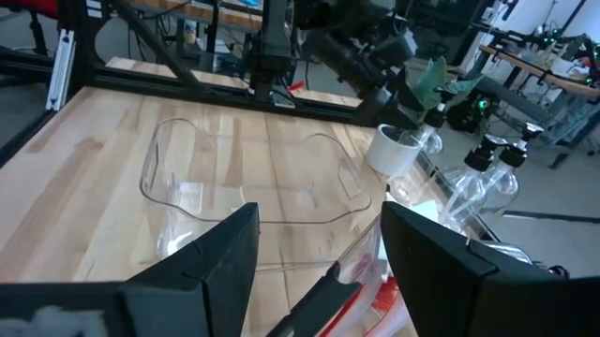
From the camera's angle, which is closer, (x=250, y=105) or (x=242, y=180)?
(x=242, y=180)

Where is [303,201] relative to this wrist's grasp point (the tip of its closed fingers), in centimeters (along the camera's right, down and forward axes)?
(-0.3, 3.5, 38.5)

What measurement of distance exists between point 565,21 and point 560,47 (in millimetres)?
805

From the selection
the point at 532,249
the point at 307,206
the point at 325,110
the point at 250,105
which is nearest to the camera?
the point at 307,206

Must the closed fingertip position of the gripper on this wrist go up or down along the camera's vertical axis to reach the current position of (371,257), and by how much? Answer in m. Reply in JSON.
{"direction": "down", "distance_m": 0.057}

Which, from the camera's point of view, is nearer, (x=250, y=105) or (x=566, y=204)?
(x=250, y=105)

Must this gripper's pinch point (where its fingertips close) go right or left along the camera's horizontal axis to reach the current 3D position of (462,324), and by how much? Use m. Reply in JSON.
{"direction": "right", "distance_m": 0.027}

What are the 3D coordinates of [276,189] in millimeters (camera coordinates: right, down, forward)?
(-37, 34, 502)

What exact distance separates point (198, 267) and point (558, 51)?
4.128 metres

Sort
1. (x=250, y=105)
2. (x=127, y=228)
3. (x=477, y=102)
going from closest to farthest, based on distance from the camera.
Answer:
(x=127, y=228)
(x=250, y=105)
(x=477, y=102)

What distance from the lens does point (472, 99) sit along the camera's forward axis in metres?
3.550

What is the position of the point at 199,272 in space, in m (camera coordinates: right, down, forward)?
(-0.020, 0.021, 0.061)

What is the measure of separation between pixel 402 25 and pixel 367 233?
0.285 m

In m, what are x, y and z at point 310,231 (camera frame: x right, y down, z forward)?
(0.018, 0.092, 0.446)

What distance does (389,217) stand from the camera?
0.111 meters

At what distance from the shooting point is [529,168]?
10.651ft

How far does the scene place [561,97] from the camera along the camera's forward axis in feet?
10.148

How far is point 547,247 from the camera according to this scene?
217.1cm

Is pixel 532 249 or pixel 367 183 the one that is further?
pixel 532 249

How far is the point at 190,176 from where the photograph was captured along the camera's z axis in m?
0.477

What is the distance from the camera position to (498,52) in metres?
3.396

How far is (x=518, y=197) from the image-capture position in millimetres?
2679

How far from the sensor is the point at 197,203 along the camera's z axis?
434 millimetres

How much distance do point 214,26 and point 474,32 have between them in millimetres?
4298

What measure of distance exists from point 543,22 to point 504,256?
4.971 metres

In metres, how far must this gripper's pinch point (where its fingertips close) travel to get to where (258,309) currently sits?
0.265

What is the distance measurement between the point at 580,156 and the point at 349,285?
5223 millimetres
